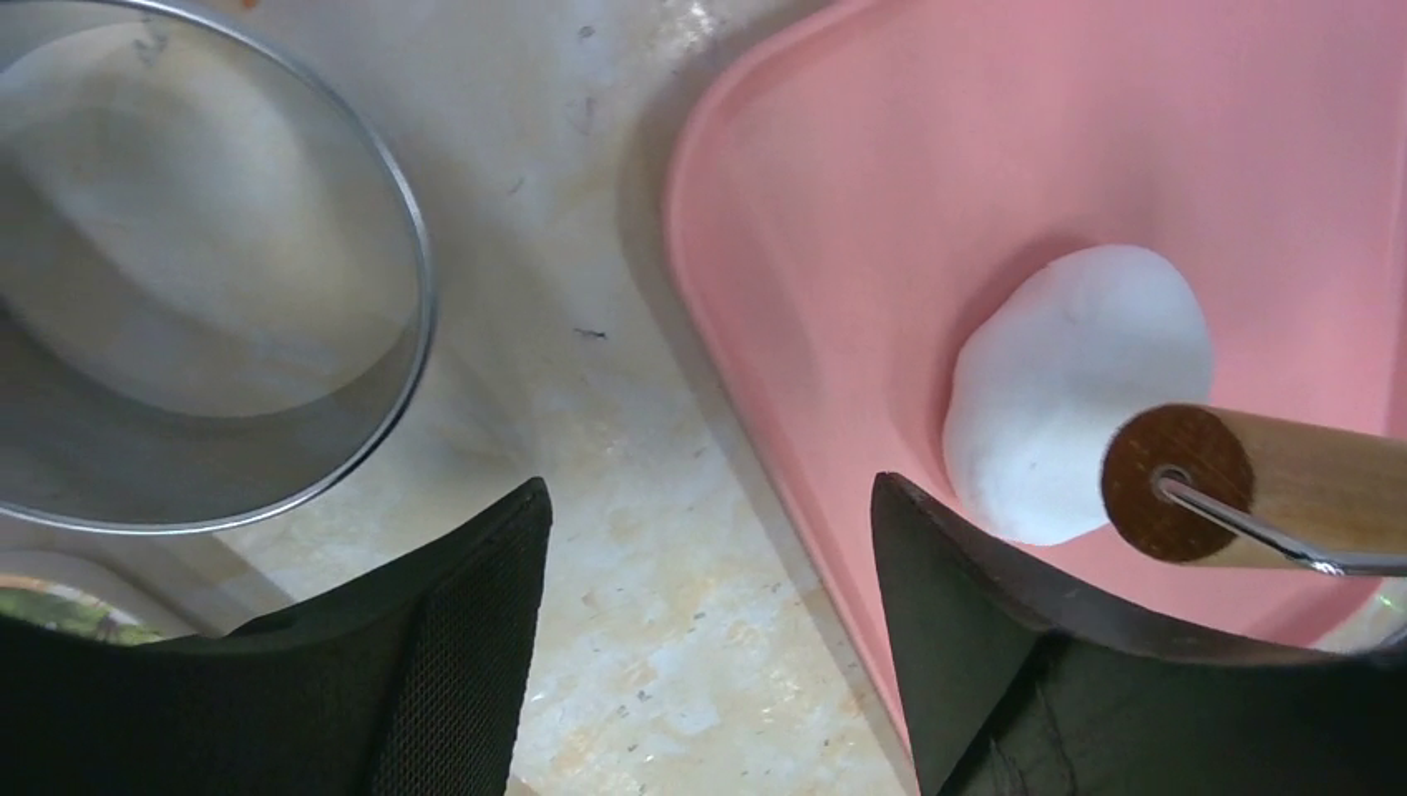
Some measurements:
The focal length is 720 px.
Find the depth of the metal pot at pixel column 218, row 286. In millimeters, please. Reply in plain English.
The range from the camera to the metal pot at pixel column 218, row 286 is 122 mm.
